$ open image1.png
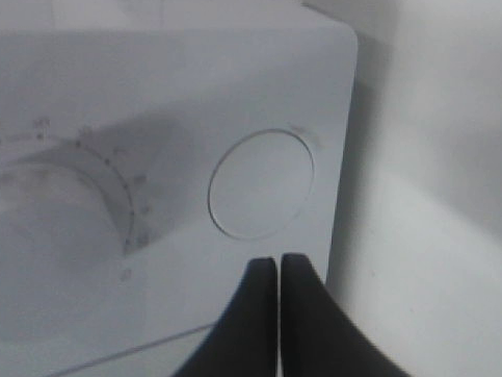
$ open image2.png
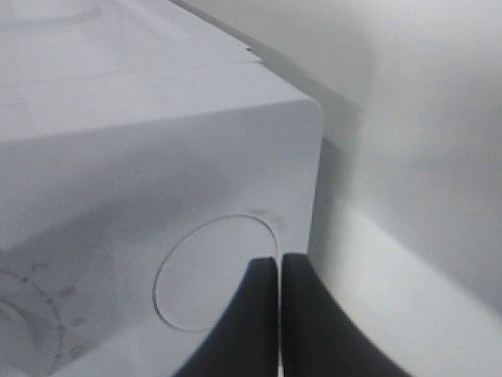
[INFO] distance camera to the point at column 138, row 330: 0.13 m
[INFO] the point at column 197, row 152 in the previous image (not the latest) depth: 0.14 m
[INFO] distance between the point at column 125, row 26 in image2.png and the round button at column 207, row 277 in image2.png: 0.09 m
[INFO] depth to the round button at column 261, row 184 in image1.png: 0.15 m
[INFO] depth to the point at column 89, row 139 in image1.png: 0.12 m
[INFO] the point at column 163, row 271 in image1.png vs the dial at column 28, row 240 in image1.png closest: The dial at column 28, row 240 in image1.png
